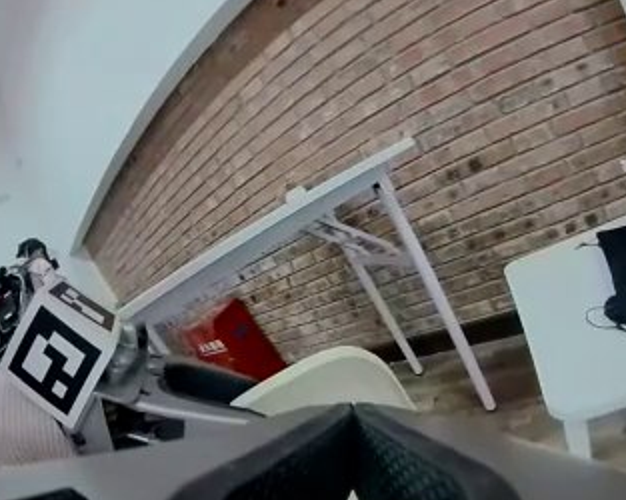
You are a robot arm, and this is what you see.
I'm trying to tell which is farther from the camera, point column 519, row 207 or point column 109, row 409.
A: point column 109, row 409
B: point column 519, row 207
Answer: B
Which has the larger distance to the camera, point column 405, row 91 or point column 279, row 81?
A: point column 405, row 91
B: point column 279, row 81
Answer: B
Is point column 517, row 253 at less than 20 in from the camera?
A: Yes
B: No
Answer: B
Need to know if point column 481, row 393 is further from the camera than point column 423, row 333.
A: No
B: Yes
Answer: A
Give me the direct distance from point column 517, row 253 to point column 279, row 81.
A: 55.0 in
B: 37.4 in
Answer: B
